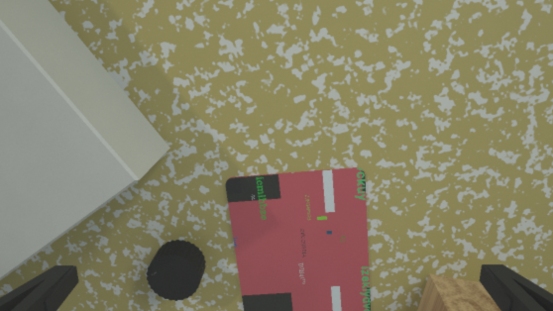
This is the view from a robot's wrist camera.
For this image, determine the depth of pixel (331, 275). Estimated at 18.0 cm.
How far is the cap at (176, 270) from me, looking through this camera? I'd say 17.1 cm.
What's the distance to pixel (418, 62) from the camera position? Depth: 15.3 cm.
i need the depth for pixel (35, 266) Roughly 18.7 cm.
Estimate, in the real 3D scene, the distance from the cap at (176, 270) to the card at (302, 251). Estimated: 5.0 cm.
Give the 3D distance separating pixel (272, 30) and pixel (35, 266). About 14.0 cm, straight-line.
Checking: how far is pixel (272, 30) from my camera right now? Close to 15.2 cm.
